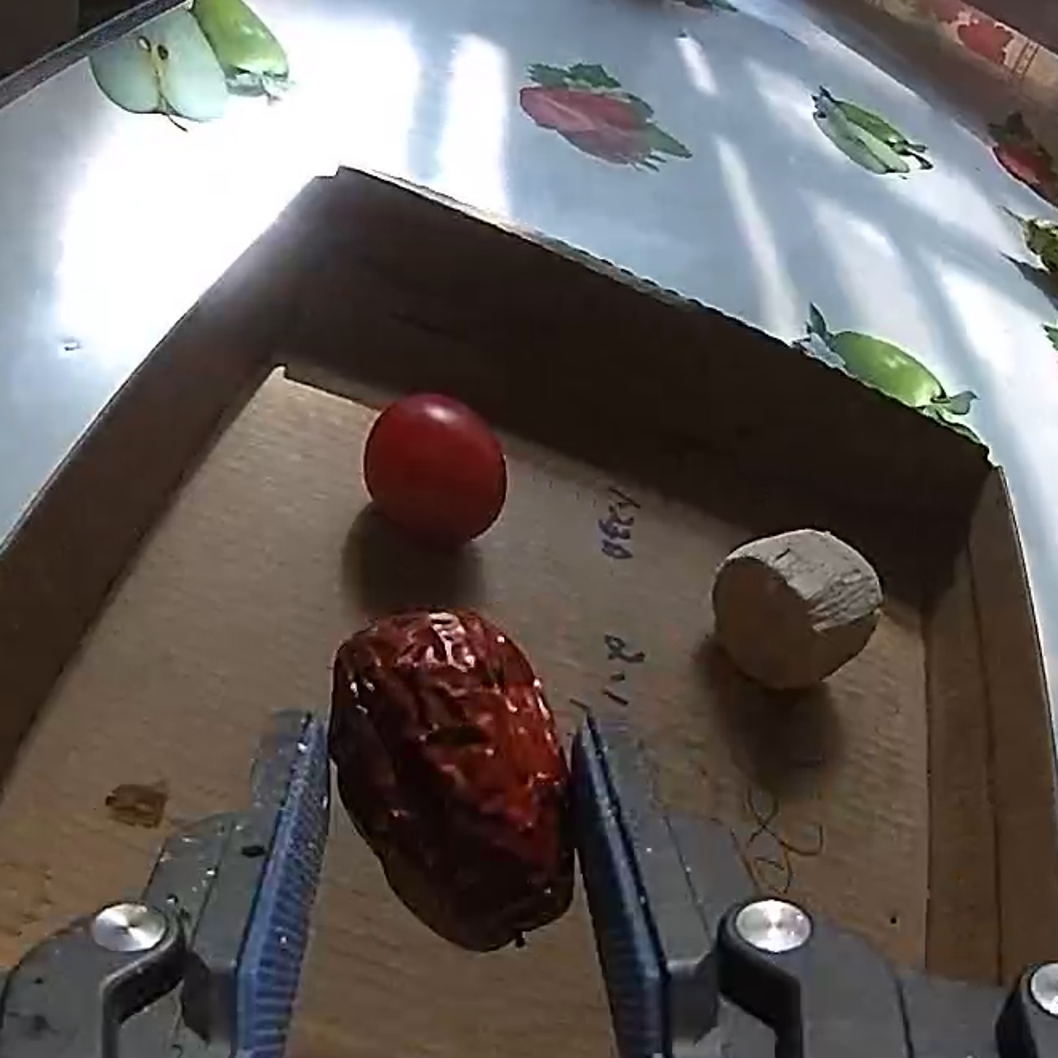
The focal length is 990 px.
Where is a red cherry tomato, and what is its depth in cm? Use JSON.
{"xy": [436, 468], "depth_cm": 20.7}
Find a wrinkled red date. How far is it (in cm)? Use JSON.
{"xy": [452, 796], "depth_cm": 11.0}
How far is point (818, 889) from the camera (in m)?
0.188
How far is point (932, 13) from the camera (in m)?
0.581
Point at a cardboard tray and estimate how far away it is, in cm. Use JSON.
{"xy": [967, 684], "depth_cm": 22.2}
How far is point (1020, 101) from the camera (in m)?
0.578
